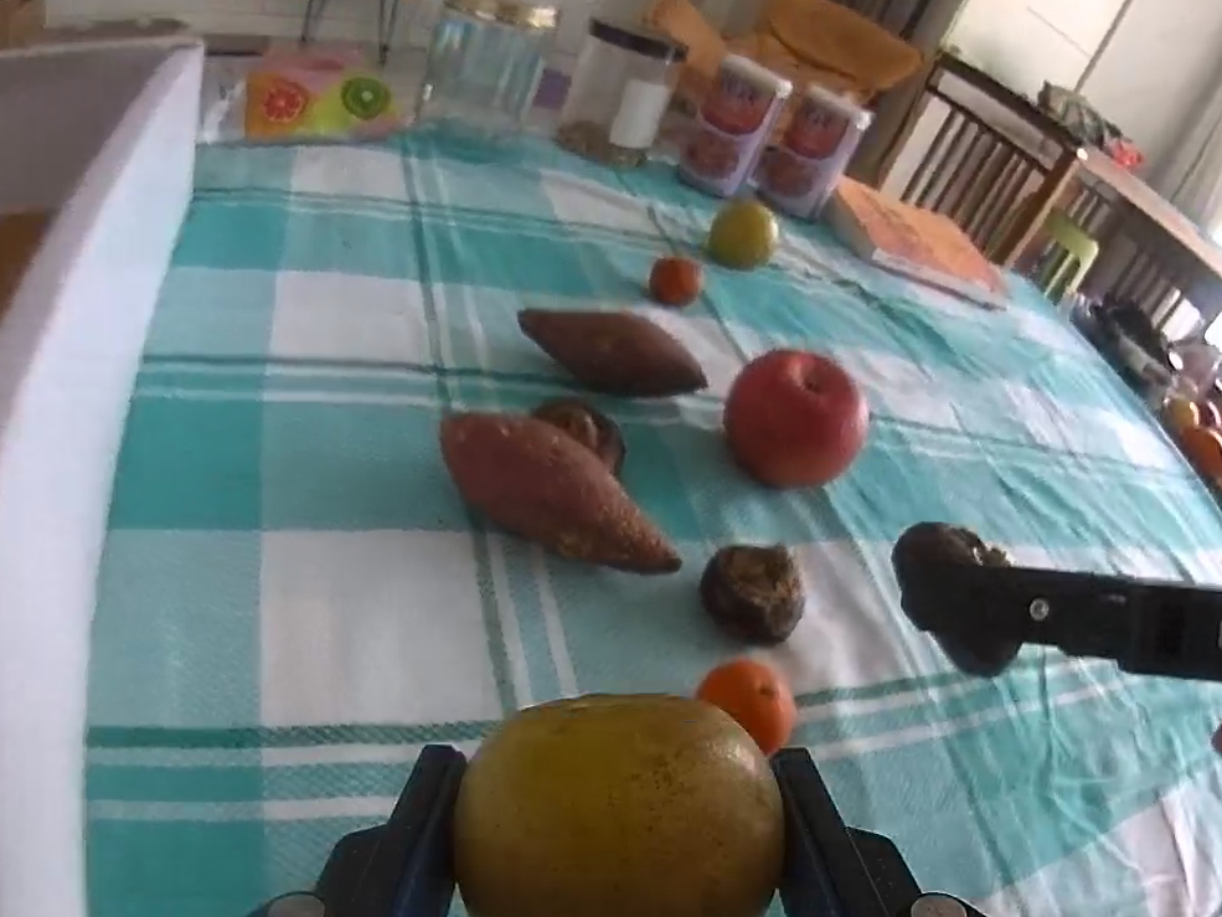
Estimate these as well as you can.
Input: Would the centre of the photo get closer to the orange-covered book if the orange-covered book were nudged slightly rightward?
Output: no
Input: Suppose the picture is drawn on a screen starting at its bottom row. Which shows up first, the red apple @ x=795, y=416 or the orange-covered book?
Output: the red apple
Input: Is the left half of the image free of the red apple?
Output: yes
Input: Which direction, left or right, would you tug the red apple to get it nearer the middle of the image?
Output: left
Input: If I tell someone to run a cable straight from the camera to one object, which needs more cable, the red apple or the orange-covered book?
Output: the orange-covered book
